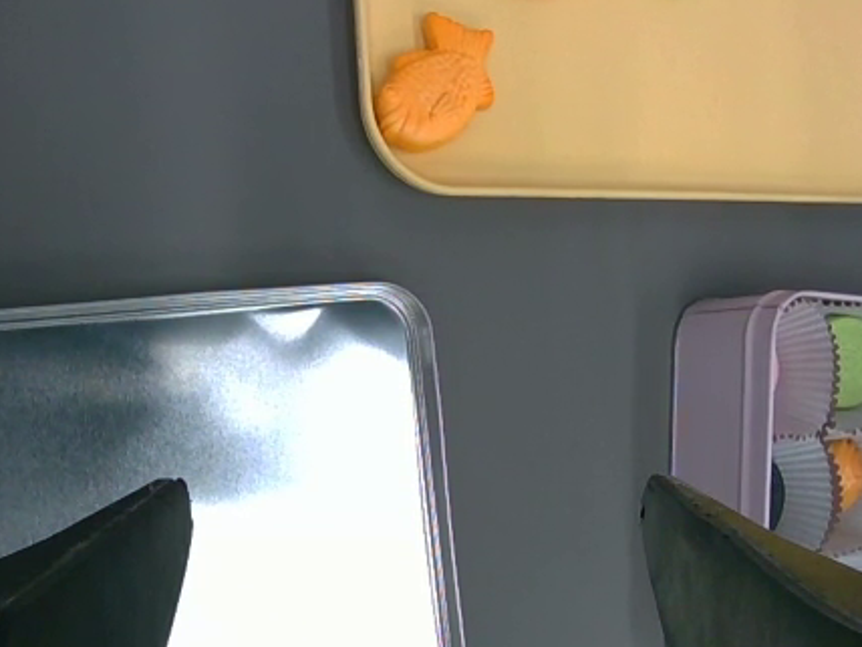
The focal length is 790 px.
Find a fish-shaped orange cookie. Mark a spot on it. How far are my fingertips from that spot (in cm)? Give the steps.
Where the fingertips would meet: at (414, 497), depth ≈ 14.9 cm
Fish-shaped orange cookie: at (436, 87), depth ≈ 29.3 cm
Ahead = object depth − fingertip depth = 29.3 − 14.9 = 14.4 cm
Right of the fingertips ≈ 0.9 cm
Down from the fingertips ≈ -13.4 cm
Total distance = √(ahead² + right² + down²) = √(14.4² + 0.9² + (-13.4)²) = 19.7 cm
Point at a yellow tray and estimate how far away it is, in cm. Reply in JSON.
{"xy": [772, 83], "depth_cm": 37.6}
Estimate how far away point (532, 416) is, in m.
0.337
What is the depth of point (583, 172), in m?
0.338
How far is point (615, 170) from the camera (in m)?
0.345
